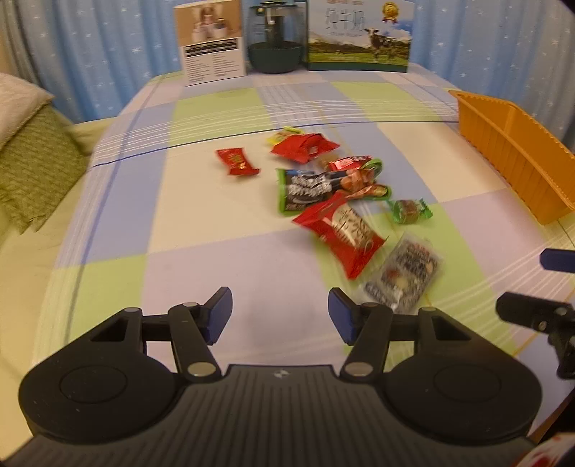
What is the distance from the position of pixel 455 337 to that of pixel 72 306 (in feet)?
0.90

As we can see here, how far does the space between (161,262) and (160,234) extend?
0.03 m

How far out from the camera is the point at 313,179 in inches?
9.61

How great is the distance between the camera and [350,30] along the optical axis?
1.536ft

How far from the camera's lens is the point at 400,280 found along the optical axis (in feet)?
0.57

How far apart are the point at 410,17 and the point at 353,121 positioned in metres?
0.42

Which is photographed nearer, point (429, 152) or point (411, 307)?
point (411, 307)

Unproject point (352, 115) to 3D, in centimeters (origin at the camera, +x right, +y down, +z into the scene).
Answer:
(10.9, -17.0, 37.3)

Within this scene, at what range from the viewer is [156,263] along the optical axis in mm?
213

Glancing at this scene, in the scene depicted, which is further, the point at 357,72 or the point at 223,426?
the point at 357,72

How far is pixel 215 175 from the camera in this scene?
0.29 metres

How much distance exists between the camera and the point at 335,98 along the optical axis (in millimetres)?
416

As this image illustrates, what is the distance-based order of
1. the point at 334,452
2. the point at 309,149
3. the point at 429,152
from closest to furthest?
1. the point at 334,452
2. the point at 309,149
3. the point at 429,152

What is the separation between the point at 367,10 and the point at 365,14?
0.044ft

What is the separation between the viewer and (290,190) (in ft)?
0.77

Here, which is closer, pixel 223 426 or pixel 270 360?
pixel 223 426

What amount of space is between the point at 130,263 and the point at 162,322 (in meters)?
0.16

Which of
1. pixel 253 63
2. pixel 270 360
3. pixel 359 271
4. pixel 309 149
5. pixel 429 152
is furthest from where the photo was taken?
pixel 253 63

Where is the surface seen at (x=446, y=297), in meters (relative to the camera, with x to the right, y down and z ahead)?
(0.135, 0.057, 0.183)

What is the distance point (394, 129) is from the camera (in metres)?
0.35

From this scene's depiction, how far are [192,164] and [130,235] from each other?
0.12 metres

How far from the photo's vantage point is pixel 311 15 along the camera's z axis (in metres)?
0.43

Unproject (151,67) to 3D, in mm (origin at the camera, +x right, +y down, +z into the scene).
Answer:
(-480, -595, 785)
